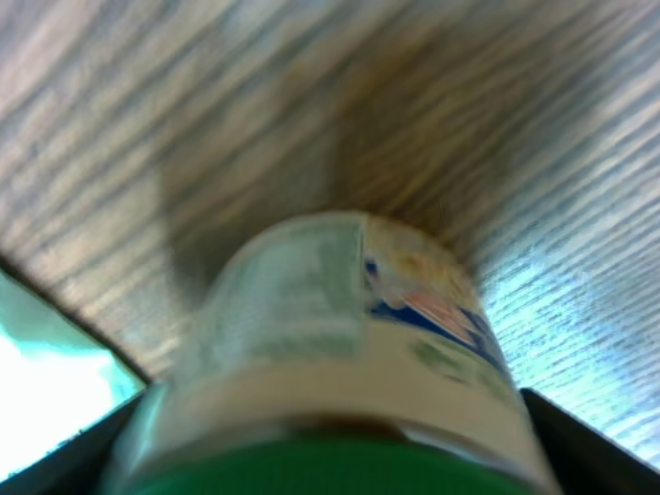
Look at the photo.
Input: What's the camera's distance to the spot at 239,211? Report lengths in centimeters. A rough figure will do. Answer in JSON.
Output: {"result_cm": 11}
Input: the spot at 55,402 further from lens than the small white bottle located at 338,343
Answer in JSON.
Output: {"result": true}
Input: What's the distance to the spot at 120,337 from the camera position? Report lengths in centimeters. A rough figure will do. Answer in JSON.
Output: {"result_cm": 13}
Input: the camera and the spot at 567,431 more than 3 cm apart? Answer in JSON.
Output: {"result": true}
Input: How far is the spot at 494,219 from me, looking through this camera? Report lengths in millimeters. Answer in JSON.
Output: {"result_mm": 99}
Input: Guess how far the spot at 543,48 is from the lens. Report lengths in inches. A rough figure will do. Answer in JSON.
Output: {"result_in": 3}
